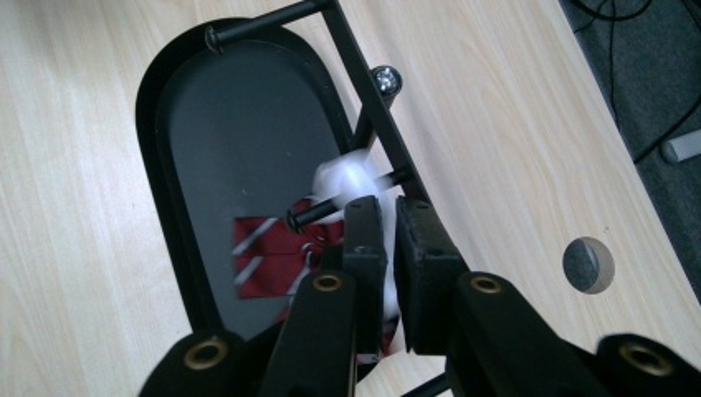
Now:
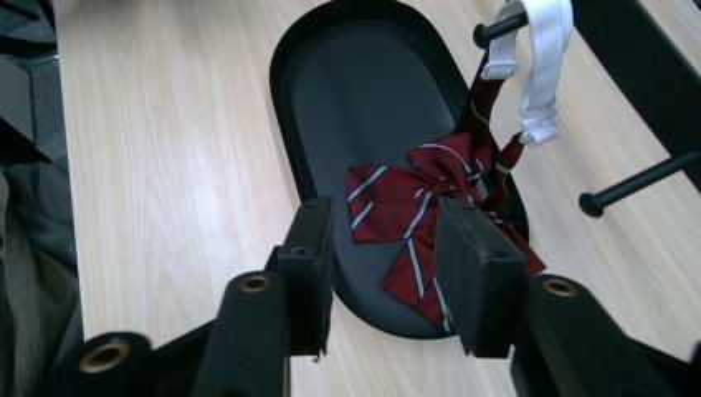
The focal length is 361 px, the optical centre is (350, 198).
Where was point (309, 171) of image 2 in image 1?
[189, 219]
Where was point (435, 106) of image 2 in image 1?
[327, 147]
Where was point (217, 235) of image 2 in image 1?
[83, 293]
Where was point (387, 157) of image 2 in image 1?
[275, 207]
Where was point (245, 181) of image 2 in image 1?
[115, 229]
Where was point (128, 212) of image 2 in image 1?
out of view
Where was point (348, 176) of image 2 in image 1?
[235, 227]
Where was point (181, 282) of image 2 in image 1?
[39, 348]
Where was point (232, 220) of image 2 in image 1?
[100, 275]
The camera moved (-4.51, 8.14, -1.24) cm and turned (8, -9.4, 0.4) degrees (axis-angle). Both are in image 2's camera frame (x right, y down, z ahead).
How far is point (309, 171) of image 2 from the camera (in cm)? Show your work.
Same point in image 1: (189, 219)
Lens distortion: small
With the camera's turn undone = (189, 219) rotated by (-8, 9.4, -0.4) degrees = (254, 269)
Disparity in y = 269 - 171 = 98 px
Pixels from centre = 269 - 198 = 71 px
Depth = (focal length * move down - pixels from centre * move ahead) / disparity = (361 * 8.14 - 71 * (-1.24)) / 98 = (2938.54 - (-88.04)) / 98 = 3026.58 / 98 = 30.9 cm
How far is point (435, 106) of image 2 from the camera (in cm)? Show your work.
Same point in image 1: (327, 147)
Lens distortion: small
With the camera's turn undone = (327, 147) rotated by (-8, 9.4, -0.4) degrees = (386, 198)
Disparity in y = 198 - 106 = 92 px
Pixels from centre = 198 - 198 = 0 px
Depth = (focal length * move down - pixels from centre * move ahead) / disparity = (361 * 8.14 - 0 * (-1.24)) / 92 = (2938.54 - 0) / 92 = 2938.54 / 92 = 31.9 cm
